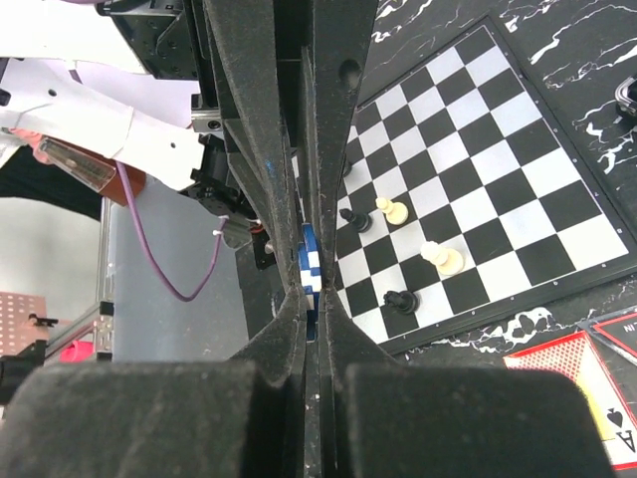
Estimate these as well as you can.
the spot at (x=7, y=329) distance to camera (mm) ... 1642
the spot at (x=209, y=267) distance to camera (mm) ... 645
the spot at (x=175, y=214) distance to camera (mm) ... 761
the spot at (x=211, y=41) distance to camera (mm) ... 135
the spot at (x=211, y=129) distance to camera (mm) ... 185
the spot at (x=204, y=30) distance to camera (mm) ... 154
